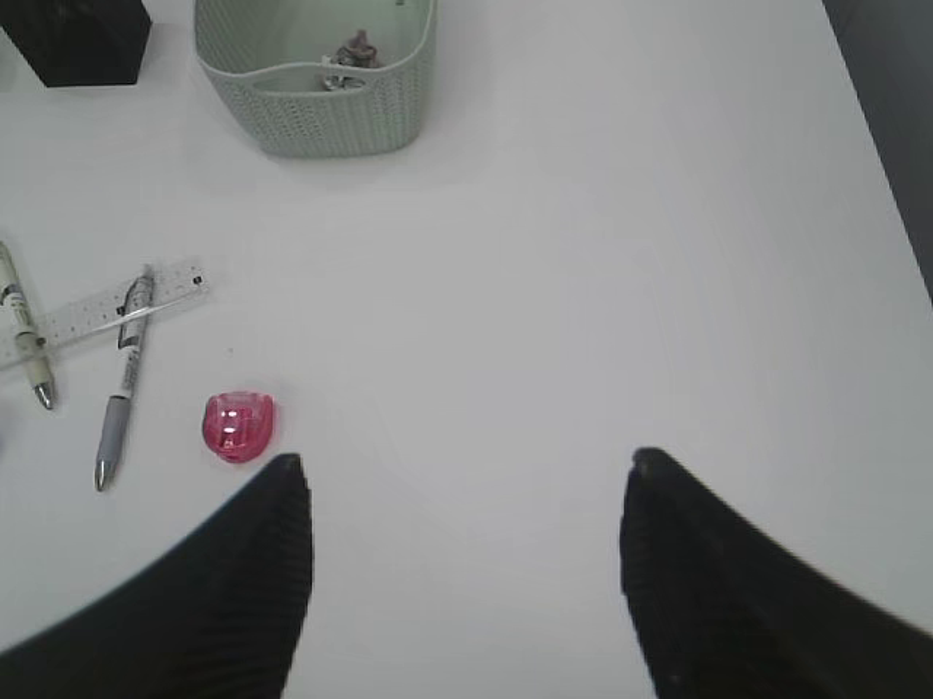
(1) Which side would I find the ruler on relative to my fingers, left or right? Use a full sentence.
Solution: To line up with the ruler, the gripper must shift left.
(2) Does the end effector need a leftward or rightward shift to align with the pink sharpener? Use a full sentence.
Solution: To bring the tool in line with the pink sharpener, nudge it left.
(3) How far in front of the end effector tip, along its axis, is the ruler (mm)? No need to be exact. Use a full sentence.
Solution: Measured along the approach axis, the fingertips are short of the ruler by 330 mm.
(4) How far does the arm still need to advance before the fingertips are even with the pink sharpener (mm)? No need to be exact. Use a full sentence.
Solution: Measured along the approach axis, the fingertips are short of the pink sharpener by 256 mm.
